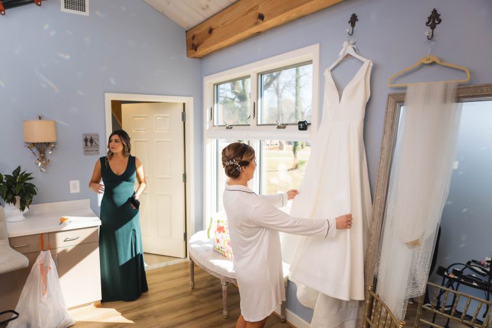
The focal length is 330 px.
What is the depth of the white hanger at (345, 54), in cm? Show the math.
Opposite edges: (327, 69), (372, 62)
True size: about 28.9 cm
Size in pixels = sqrt((372 - 327)^2 + (69 - 62)^2) = 46 px
Depth = focal length * true size / size in pixels = 330 * 28.9 / 46 = 207.3 cm
